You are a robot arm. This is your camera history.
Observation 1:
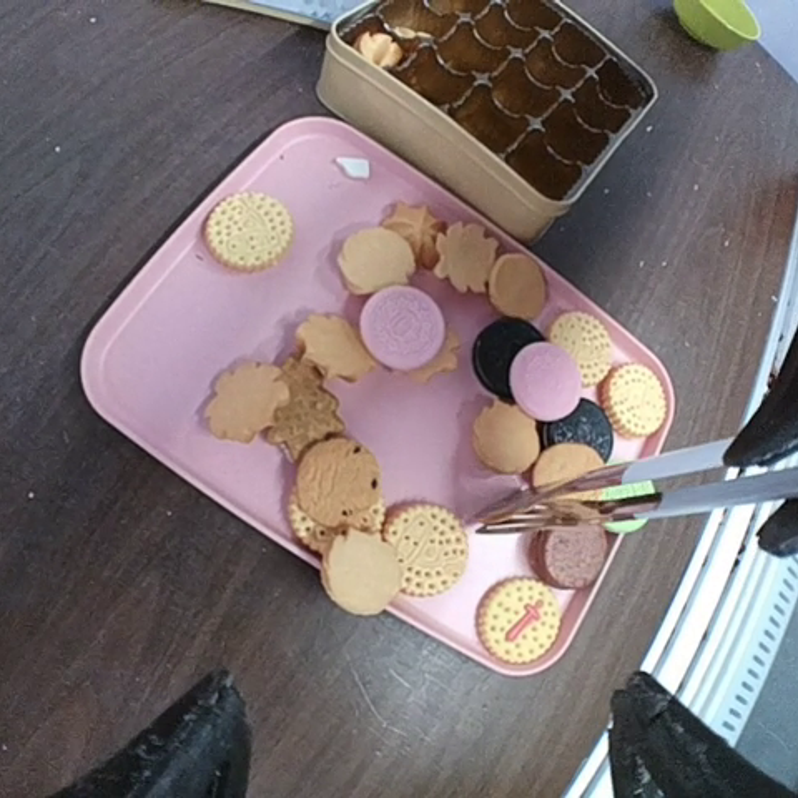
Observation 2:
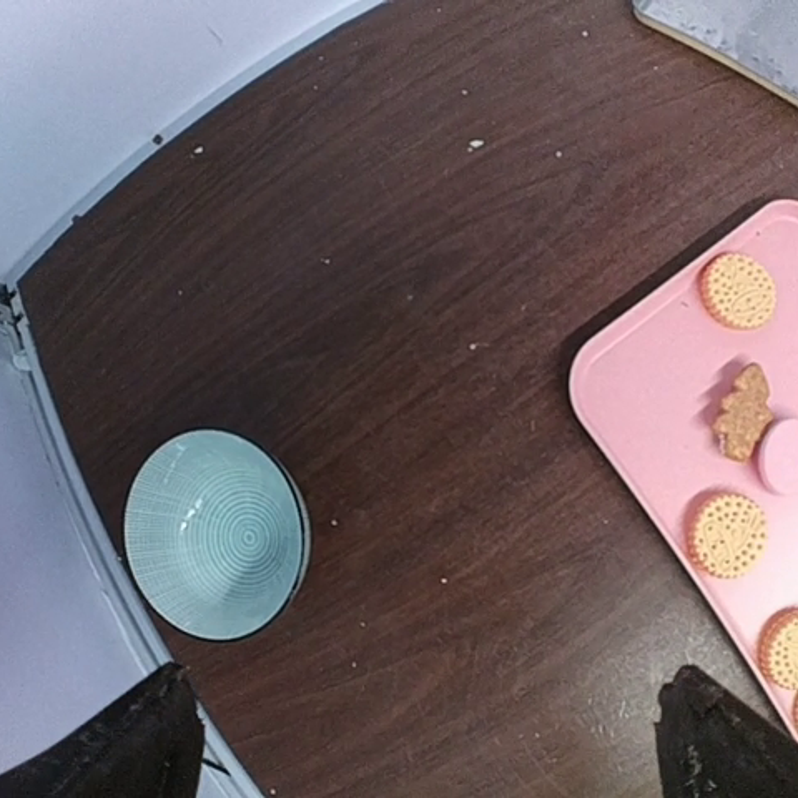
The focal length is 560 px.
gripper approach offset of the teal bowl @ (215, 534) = 185 millimeters
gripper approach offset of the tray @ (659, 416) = 209 millimeters
